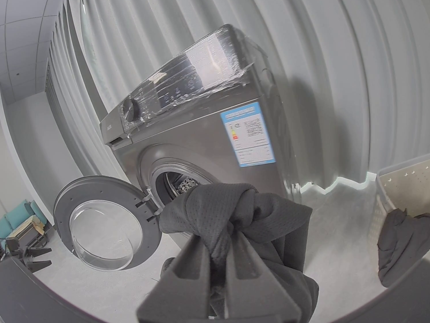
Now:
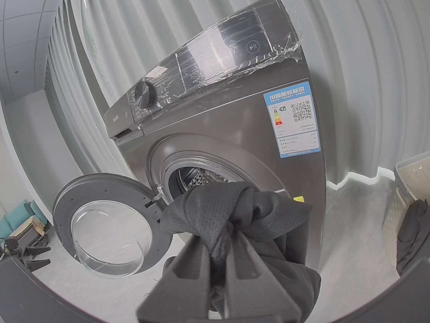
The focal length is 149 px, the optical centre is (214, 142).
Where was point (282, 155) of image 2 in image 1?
[241, 165]
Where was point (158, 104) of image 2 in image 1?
[141, 119]
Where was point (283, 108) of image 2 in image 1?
[237, 125]
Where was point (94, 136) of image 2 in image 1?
[93, 139]
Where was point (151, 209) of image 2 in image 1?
[141, 208]
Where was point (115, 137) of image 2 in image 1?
[109, 143]
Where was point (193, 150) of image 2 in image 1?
[172, 157]
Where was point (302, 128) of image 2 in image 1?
[256, 142]
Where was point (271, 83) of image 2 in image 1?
[227, 104]
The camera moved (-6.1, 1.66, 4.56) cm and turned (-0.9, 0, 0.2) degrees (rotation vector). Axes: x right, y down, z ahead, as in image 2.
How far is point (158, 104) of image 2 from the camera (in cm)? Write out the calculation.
In image 1: (141, 119)
Lens distortion: too large to triangulate
Estimated depth: about 29.1 cm
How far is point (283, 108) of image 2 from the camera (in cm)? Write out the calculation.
In image 1: (237, 125)
Lens distortion: too large to triangulate
Estimated depth: about 20.4 cm
